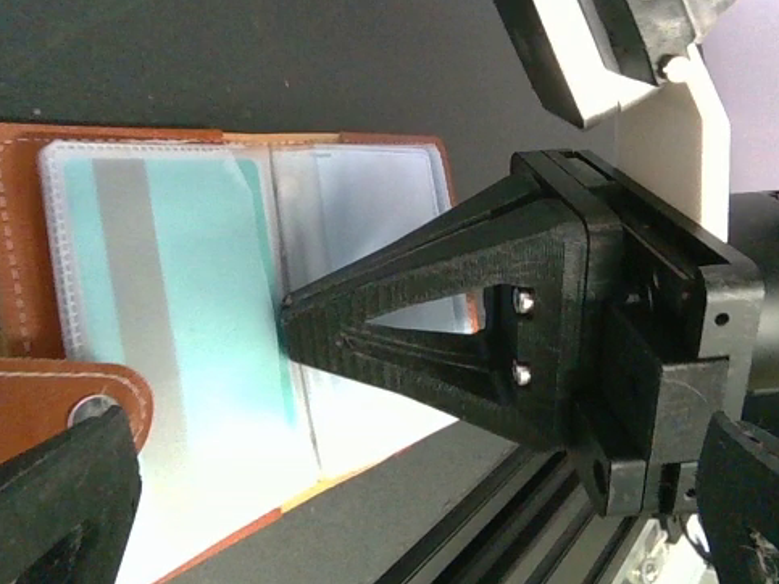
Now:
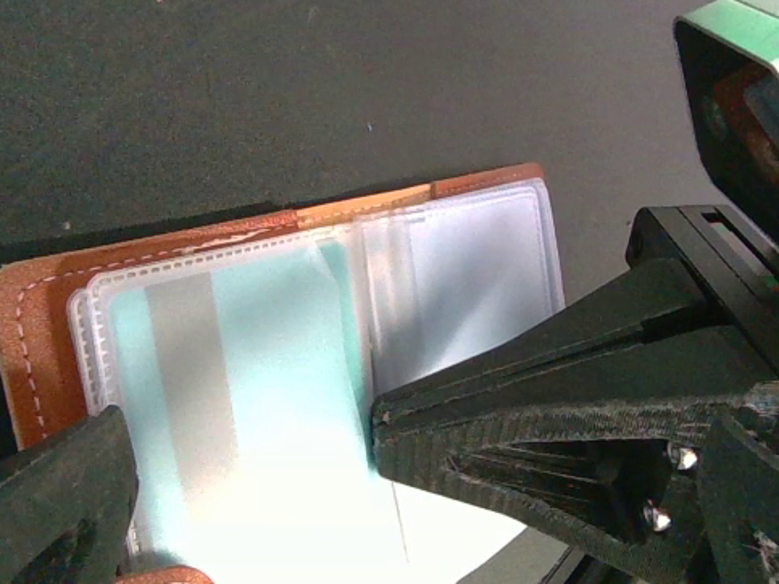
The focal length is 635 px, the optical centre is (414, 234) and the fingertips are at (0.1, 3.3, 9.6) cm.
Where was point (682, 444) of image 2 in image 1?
[518, 286]
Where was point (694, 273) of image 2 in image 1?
[538, 178]
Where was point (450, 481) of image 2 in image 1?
[347, 358]
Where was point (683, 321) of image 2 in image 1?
[520, 202]
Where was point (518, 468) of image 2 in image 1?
[410, 355]
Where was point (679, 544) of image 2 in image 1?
[544, 397]
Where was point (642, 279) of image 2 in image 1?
[500, 189]
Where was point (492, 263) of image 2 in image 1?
[390, 202]
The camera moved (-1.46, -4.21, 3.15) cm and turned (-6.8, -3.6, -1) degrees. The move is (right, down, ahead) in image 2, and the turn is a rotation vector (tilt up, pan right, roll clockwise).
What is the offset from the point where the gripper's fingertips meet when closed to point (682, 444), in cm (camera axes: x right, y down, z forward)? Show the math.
Match in image 1: (518, 286)
Lens distortion: small
Without the rotation = (518, 286) rotated by (6.8, 3.6, 1) degrees = (559, 213)
Shift in y = 213 - 444 = -231 px
Pixels from centre = 213 - 234 = -21 px
Depth = (focal length × move down - pixels from centre × move ahead) / shift = (635 × (-4.21) - (-21) × 3.15) / (-231) = (-2673.35 - (-66.15)) / (-231) = -2607.2 / (-231) = 11.3 cm
Right of the camera = (x - centre x) × depth / focal length = (682 - 414) × 11.3 / 635 = 4.8 cm
Down from the camera = (y - centre y) × depth / focal length = (444 - 234) × 11.3 / 635 = 3.7 cm
Offset = (right, down, depth) - fingertips = (4.8, 3.7, 11.3) - (0.1, 3.3, 9.6) = (4.7, 0.4, 1.7) cm
If I closed now, would that point be between the fingertips? maybe
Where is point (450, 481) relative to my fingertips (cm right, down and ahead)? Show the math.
Match in image 1: (347, 358)
Lens distortion: small
Without the rotation = (347, 358) rotated by (6.8, 3.6, 1) degrees = (386, 280)
Shift in y = 280 - 481 = -201 px
Pixels from centre = 280 - 234 = 46 px
Depth = (focal length × move down - pixels from centre × move ahead) / shift = (635 × (-4.21) - 46 × 3.15) / (-201) = (-2673.35 - 144.9) / (-201) = -2818.25 / (-201) = 14.0 cm
Right of the camera = (x - centre x) × depth / focal length = (450 - 414) × 14.0 / 635 = 0.8 cm
Down from the camera = (y - centre y) × depth / focal length = (481 - 234) × 14.0 / 635 = 5.4 cm
Offset = (right, down, depth) - fingertips = (0.8, 5.4, 14.0) - (0.1, 3.3, 9.6) = (0.7, 2.1, 4.4) cm
If I closed now, would that point be between the fingertips? no
